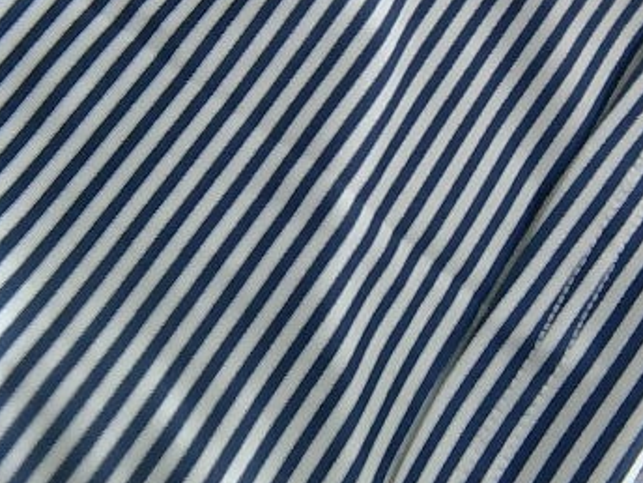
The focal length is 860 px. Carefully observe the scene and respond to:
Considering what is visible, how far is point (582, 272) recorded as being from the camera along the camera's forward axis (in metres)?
0.208

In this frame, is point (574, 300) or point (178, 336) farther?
point (574, 300)

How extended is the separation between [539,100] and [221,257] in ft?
0.293

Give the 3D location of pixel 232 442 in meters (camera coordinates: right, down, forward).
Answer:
(-0.019, 0.042, 0.181)

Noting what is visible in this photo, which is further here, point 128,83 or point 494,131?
point 494,131

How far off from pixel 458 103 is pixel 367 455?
86 millimetres

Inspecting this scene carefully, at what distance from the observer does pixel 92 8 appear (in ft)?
0.630

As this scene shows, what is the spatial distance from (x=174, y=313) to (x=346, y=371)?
4.0 centimetres

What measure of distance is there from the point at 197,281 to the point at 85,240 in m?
0.025

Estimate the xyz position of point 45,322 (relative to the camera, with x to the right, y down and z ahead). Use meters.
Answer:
(-0.057, 0.017, 0.175)

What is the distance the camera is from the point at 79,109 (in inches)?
7.35

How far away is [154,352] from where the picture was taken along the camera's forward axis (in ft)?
0.592

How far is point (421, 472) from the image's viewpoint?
0.627ft

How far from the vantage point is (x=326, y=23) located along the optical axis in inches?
7.98

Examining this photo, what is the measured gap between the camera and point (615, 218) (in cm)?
21.2

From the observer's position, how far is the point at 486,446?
0.196m

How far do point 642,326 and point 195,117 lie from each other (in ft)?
0.372

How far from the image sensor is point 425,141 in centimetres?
20.8

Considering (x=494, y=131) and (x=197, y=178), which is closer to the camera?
(x=197, y=178)

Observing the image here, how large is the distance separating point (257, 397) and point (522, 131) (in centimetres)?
9.2

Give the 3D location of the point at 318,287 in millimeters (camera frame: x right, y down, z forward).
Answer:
(-1, 10, 191)
